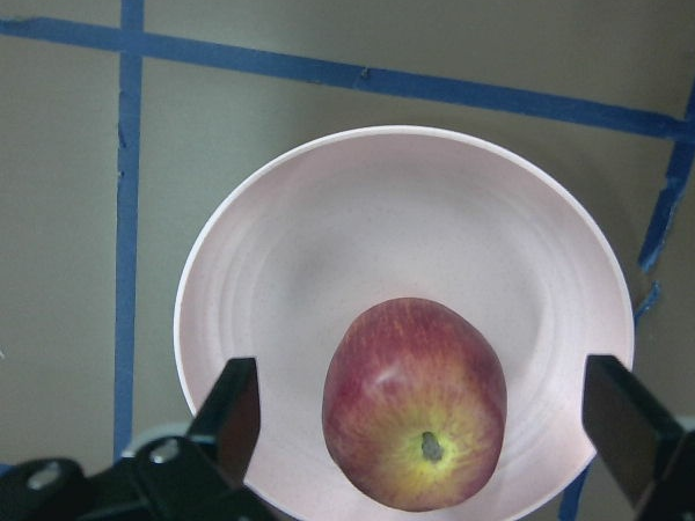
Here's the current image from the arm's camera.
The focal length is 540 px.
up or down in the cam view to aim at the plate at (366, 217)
Up.
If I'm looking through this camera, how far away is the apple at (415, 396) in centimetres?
~18.9 cm.
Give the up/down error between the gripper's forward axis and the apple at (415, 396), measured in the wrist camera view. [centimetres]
Down: 2.1 cm.
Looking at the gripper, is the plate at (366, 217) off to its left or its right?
Left.
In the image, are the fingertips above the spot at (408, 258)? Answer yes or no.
No.
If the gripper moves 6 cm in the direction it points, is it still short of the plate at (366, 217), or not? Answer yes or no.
Yes.
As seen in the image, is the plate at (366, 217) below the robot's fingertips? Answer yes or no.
No.
